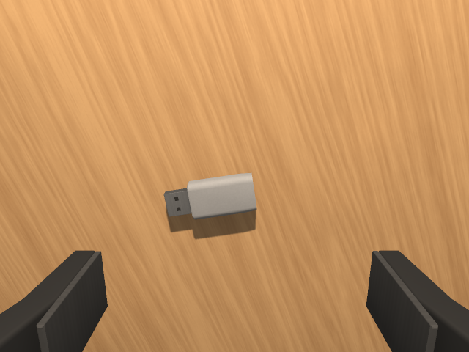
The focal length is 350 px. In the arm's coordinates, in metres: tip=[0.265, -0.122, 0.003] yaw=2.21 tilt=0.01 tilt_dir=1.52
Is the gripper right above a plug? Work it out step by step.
Plug: at (213, 197)
Spot straight below the gripper: (235, 206)
Error right in the picture: about -0.010 m
Error up in the picture: about 0.005 m
Picture right, in the arm's axes = (cos(yaw), sin(yaw)) = (cos(2.21), sin(2.21)) = (-0.597, 0.803)
Picture up, in the arm's axes = (-sin(yaw), cos(yaw)) = (-0.803, -0.597)
Move = error right * picture right + error up * picture up = -0.010 * (-0.597, 0.803) + 0.005 * (-0.803, -0.597) = (0.002, -0.011) m
New position = tip + move = (0.265, -0.122) + (0.002, -0.011) = (0.267, -0.133) m
Length of the move = sqrt(0.002^2 + (-0.011)^2) = 0.011 m
Lined up (within 0.02 m)? 0.011 < 0.02, so yes
